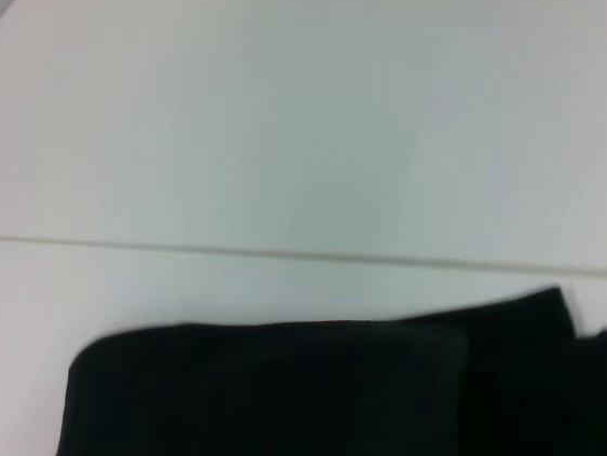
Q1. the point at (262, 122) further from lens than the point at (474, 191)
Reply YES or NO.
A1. YES

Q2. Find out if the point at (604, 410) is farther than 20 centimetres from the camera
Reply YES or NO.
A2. YES

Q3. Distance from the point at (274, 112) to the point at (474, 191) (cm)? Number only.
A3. 17.4

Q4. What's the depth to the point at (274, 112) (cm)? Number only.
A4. 48.6

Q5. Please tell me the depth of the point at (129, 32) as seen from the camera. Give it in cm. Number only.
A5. 63.4

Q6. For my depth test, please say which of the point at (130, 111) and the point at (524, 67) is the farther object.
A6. point at (130, 111)

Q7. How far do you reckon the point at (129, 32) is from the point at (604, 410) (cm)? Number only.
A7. 53.2

